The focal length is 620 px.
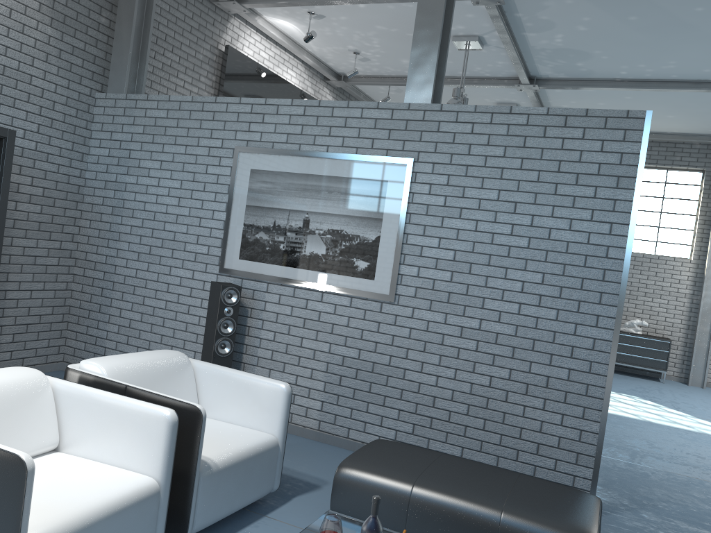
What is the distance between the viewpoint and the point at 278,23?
740 centimetres

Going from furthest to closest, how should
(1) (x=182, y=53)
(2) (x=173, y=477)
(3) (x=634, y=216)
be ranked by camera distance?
1. (1) (x=182, y=53)
2. (3) (x=634, y=216)
3. (2) (x=173, y=477)

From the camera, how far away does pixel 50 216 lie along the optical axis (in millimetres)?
5219

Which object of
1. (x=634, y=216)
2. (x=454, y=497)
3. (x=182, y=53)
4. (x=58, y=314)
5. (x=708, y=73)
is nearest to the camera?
(x=454, y=497)

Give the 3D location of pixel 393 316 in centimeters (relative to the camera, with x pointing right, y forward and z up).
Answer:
(27, 432, -35)

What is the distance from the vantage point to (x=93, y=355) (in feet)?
17.7

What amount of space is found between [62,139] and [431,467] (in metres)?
4.10

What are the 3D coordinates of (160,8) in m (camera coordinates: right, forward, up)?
(-1.91, 6.05, 2.53)

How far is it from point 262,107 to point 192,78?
2.23 meters

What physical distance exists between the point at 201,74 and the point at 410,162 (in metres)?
3.48

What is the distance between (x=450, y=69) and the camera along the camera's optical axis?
27.2 feet

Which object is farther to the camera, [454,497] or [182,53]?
[182,53]

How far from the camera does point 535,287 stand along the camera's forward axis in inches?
155

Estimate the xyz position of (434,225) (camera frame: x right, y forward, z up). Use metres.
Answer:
(0.54, 4.22, 0.28)

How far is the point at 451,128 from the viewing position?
165 inches

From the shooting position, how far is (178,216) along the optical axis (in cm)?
508

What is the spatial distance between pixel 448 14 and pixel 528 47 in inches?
118

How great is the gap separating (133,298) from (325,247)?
1.86 m

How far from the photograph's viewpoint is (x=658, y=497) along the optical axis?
429 cm

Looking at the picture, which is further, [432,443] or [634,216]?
[432,443]

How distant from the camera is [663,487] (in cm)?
453

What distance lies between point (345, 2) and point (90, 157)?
2909mm

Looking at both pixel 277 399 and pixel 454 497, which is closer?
pixel 454 497
